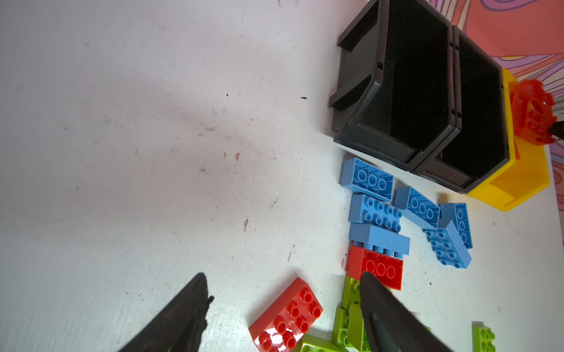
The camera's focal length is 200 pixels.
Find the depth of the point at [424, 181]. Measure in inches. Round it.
Close to 12in.

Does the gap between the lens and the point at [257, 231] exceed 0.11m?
yep

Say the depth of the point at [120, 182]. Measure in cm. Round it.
16cm from the camera.

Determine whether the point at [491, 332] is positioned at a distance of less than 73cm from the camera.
yep

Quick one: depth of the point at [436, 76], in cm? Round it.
It's 24cm away.

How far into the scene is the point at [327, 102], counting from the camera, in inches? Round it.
It's about 10in away.

